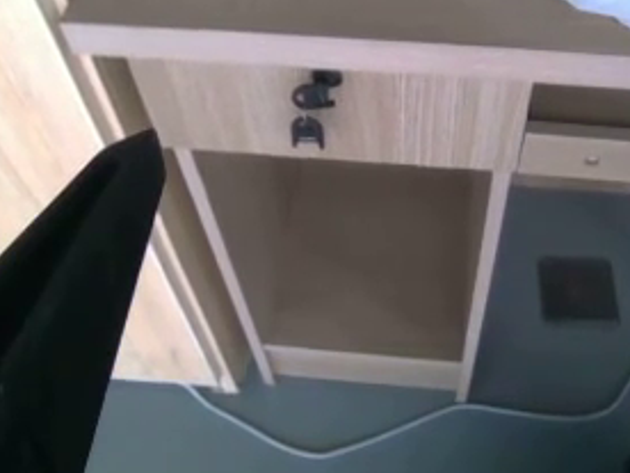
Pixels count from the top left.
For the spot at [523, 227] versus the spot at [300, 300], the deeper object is the spot at [523, 227].
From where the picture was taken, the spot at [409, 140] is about 58.3 cm away.
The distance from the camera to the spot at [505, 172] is 60.1 cm.
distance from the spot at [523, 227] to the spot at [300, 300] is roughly 40.1 cm
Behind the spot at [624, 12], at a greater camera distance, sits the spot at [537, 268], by 68.0 cm.
